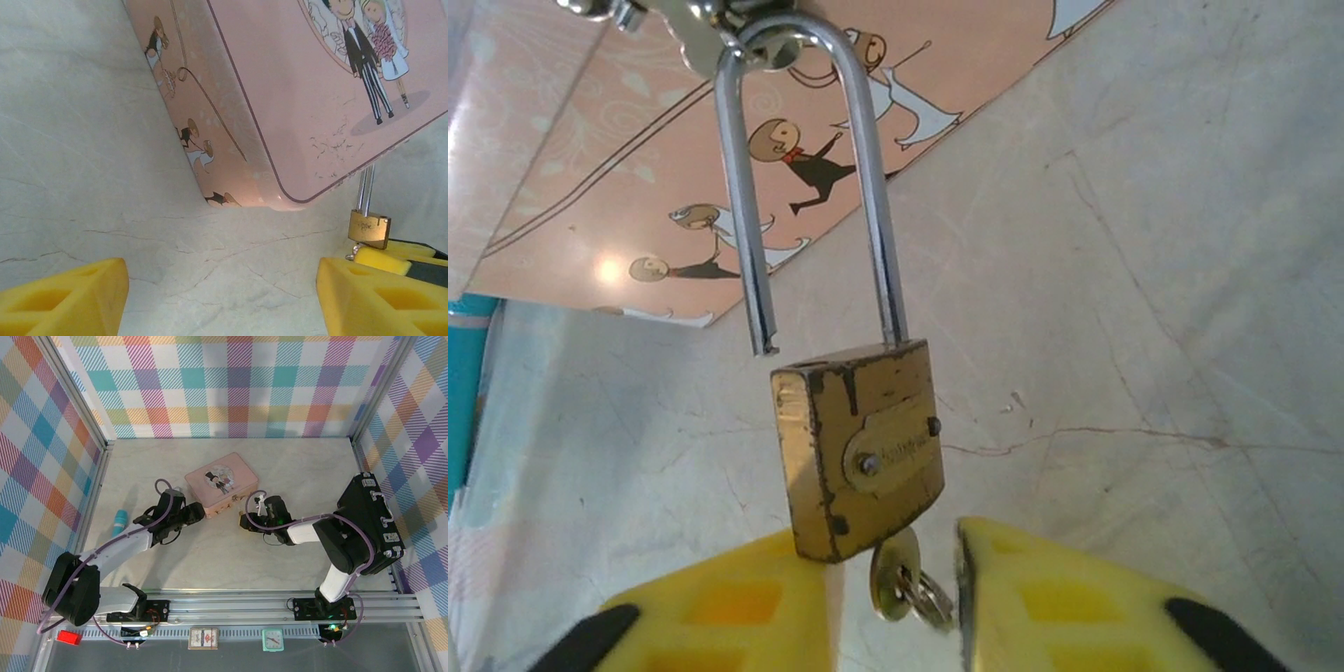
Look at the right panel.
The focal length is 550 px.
The side-to-side move that centers the gripper on the box clasp at pixel x=750, y=36 is 2.3 cm left.
Straight-line range from the fingertips to the small brass padlock at pixel x=861, y=448: 2.6 cm.
In the gripper's forward direction, the gap from the tips to the box clasp at pixel x=750, y=36 measures 2.7 cm.
To aim directly at the box clasp at pixel x=750, y=36, the end effector must shift, in its own camera frame, up.
The small metal key at pixel x=893, y=577 lies roughly 0.5 cm from the fingertips.
